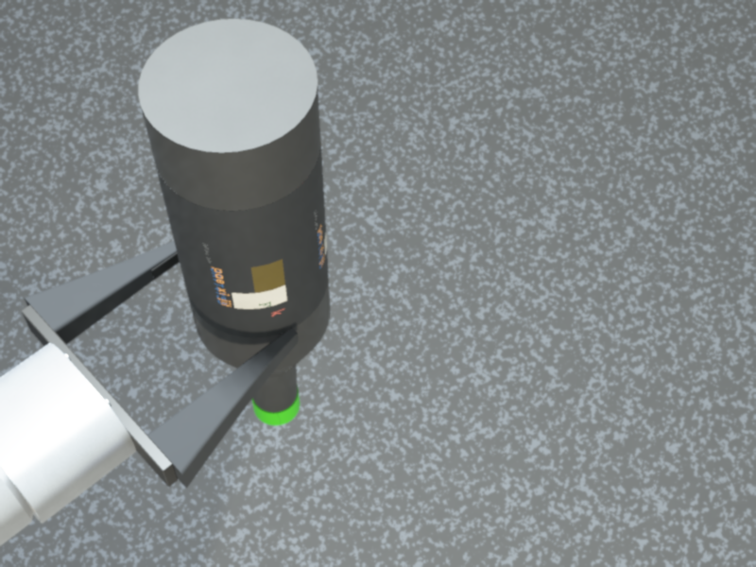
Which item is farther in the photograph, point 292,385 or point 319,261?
point 292,385

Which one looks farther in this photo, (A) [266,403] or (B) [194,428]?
(A) [266,403]

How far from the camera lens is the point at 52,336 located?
23.12 inches

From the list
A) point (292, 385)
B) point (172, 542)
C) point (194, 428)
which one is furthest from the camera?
point (172, 542)

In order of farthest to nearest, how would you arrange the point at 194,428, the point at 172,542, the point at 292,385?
the point at 172,542
the point at 292,385
the point at 194,428

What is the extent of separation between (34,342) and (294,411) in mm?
993

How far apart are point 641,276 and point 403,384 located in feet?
1.229

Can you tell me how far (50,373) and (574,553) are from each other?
1.084 m

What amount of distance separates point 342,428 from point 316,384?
0.073 metres

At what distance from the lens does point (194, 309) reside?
1.999 ft

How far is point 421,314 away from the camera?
1636 millimetres

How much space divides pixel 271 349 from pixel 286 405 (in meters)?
0.140

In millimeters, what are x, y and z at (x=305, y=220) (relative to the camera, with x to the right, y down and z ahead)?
(-34, -29, 538)

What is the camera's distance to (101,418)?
0.551m

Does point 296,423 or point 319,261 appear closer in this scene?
point 319,261

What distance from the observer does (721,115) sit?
174.0cm

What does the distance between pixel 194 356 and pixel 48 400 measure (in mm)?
1071

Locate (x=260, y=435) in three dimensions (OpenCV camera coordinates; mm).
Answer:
(-160, 206, 1577)

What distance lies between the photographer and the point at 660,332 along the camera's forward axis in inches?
63.78

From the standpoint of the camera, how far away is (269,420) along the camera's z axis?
732 mm

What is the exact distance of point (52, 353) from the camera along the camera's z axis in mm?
568

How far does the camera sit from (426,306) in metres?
1.640

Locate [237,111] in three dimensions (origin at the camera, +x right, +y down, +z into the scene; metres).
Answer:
(-0.059, -0.072, 0.484)
